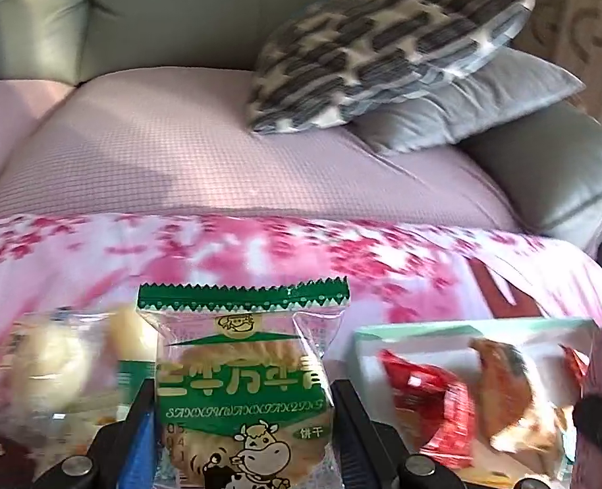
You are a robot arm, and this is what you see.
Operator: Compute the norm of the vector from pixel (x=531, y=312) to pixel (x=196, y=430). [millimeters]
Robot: 388 millimeters
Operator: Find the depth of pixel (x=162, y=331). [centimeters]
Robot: 11.1 centimeters
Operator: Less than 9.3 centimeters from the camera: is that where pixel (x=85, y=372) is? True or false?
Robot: false
